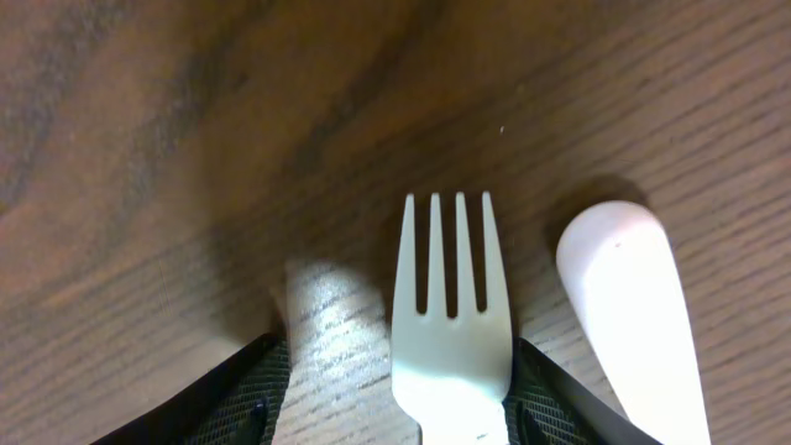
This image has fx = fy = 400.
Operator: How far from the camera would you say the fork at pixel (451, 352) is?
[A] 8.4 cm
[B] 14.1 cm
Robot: [A] 8.4 cm
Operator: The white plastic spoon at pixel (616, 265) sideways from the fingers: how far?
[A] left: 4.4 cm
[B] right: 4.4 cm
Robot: [B] right: 4.4 cm
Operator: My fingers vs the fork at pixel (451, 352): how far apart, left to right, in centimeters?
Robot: Right: 1.3 cm
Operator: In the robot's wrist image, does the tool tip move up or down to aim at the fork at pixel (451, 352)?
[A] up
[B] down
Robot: [A] up
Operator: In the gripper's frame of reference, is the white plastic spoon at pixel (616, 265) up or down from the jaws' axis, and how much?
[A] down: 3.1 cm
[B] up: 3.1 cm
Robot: [B] up: 3.1 cm
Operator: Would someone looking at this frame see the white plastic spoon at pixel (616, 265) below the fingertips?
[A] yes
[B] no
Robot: [B] no
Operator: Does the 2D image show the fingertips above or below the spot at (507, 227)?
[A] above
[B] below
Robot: [B] below
